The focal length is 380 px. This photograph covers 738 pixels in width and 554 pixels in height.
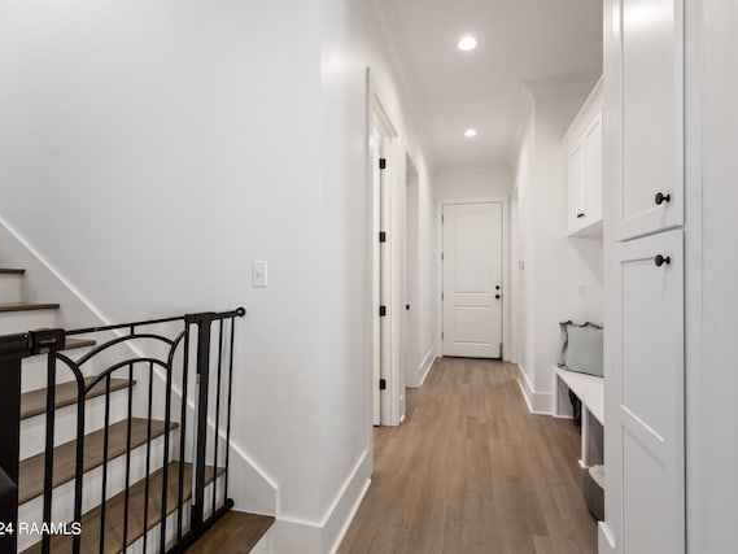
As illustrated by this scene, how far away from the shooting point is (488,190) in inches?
220

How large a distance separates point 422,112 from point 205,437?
3624 mm

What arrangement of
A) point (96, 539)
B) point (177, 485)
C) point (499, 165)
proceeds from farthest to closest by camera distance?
1. point (499, 165)
2. point (177, 485)
3. point (96, 539)

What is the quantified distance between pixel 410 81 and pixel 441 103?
0.61 meters

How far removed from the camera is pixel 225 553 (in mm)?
1415

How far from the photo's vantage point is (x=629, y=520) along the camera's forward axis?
1266 millimetres

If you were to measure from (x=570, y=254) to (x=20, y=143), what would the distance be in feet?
12.7

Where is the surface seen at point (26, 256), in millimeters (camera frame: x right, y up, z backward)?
(-1816, 110, -2081)

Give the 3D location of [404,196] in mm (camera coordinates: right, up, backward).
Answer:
(311, 703, -3312)

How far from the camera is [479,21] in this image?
8.42 ft

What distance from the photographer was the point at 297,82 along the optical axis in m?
1.58

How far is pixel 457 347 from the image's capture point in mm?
5762

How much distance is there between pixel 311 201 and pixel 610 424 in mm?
1479

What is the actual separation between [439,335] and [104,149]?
4.82 meters

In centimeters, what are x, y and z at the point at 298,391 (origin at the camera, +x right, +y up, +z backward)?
(-29, -47, -158)

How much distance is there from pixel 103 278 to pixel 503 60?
10.4 feet

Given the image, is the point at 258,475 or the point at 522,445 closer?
the point at 258,475

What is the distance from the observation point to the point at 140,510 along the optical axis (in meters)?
1.43

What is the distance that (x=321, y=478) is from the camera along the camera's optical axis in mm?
1557

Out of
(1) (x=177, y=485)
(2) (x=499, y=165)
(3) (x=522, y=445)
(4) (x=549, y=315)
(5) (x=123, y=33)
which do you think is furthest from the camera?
(2) (x=499, y=165)

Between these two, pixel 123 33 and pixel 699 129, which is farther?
pixel 123 33

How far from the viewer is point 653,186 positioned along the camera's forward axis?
1.11 meters

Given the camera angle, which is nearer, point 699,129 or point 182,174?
point 699,129
